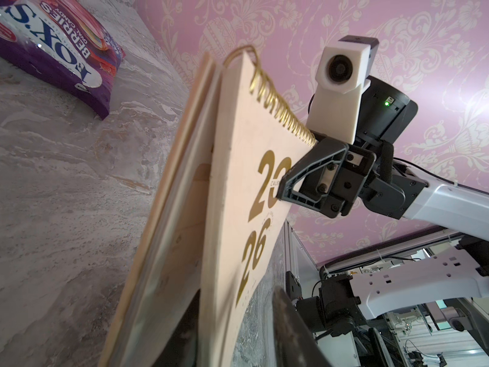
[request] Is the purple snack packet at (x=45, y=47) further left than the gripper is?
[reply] Yes
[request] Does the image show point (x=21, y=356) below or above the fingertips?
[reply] Below
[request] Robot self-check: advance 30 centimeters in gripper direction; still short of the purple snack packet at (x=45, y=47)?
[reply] No
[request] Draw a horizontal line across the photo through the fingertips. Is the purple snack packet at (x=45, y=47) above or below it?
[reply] Above
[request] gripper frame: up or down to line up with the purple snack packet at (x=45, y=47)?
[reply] Up
